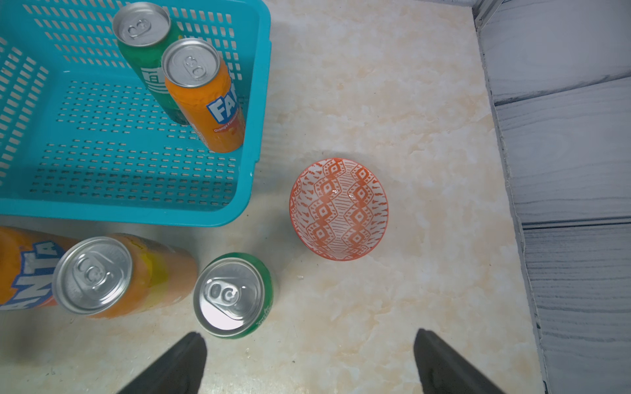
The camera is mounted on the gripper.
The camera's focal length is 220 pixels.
**Question:** Of the orange can at [198, 81] and the green can at [233, 293], which is nearer to your fingertips?
**Answer:** Considering the orange can at [198, 81] and the green can at [233, 293], the one nearest the gripper tips turns out to be the green can.

